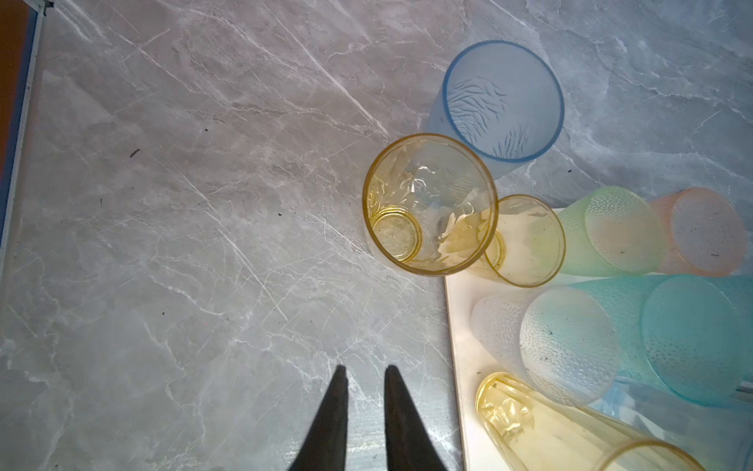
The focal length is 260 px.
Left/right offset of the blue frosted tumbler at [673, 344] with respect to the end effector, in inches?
Right by 8.2 inches.
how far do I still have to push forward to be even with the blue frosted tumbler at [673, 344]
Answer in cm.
6.3 centimetres.
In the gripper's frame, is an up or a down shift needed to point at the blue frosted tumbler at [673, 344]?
Down.
